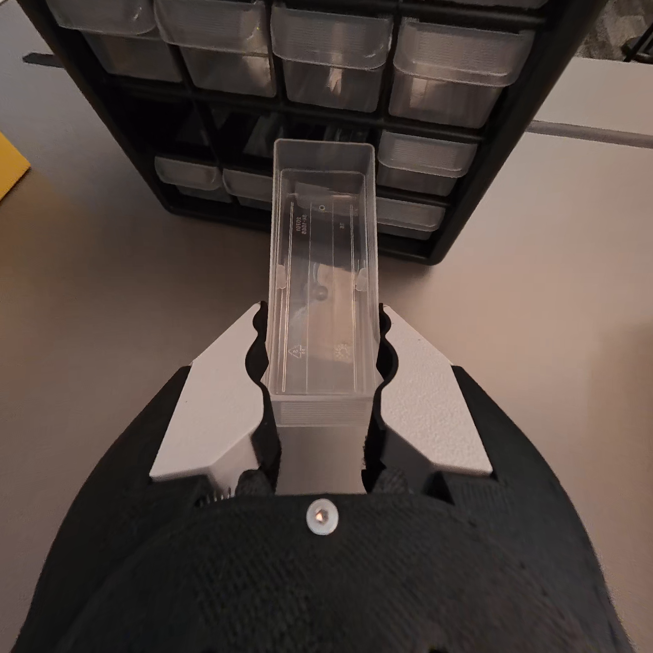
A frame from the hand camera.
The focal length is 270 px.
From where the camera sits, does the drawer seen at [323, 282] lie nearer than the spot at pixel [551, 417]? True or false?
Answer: true
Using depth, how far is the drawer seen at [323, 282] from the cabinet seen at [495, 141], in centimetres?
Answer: Best guess: 11.7 centimetres.
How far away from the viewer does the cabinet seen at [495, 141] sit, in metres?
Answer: It's 0.144 metres away.
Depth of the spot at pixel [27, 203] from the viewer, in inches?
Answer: The camera is 11.2 inches from the spot at pixel [27, 203].
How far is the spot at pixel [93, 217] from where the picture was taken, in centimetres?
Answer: About 27.5 centimetres.
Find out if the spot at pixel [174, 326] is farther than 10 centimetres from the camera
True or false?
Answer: true
